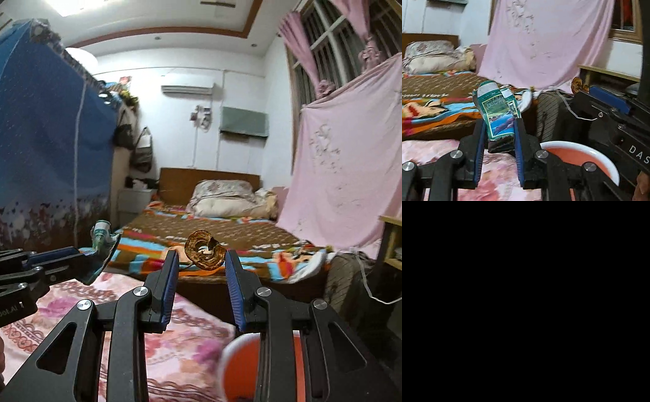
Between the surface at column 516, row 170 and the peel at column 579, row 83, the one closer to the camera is the peel at column 579, row 83.
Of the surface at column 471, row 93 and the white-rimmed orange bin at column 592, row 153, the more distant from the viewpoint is the surface at column 471, row 93.
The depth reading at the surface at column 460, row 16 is 2316 mm.
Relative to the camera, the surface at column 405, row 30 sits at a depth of 1723 mm.
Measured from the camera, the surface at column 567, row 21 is 1174 mm away.
